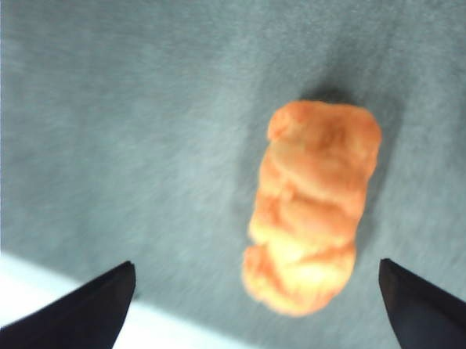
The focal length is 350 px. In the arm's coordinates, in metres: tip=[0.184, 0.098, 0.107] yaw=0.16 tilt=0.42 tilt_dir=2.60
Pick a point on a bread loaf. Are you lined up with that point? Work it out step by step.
Bread loaf: at (312, 205)
Going straight down, the gripper lands at: (290, 239)
Gap right in the image ≈ 0.010 m
Gap up in the image ≈ 0.017 m
Image right, in the arm's axes = (cos(yaw), sin(yaw)) = (cos(0.16), sin(0.16)) = (0.987, 0.159)
Image up, in the arm's axes = (-sin(yaw), cos(yaw)) = (-0.159, 0.987)
Move = gap right * image right + gap up * image up = 0.010 * (0.987, 0.159) + 0.017 * (-0.159, 0.987) = (0.007, 0.018) m
New position = tip + move = (0.184, 0.098) + (0.007, 0.018) = (0.191, 0.116) m
Length of the move = sqrt(0.007^2 + 0.018^2) = 0.019 m
Lined up (within 0.02 m)? 0.019 < 0.02, so yes
